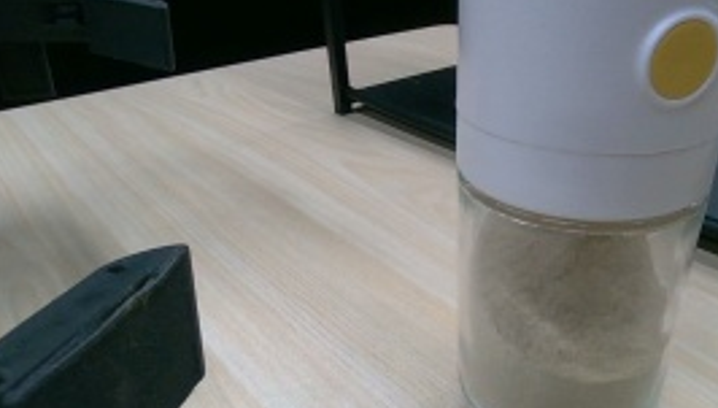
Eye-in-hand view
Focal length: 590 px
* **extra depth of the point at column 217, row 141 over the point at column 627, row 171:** 31.4 centimeters
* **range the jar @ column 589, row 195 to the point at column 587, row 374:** 5.3 centimeters
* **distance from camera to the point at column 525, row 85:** 11.4 centimeters
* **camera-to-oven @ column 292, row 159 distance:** not found
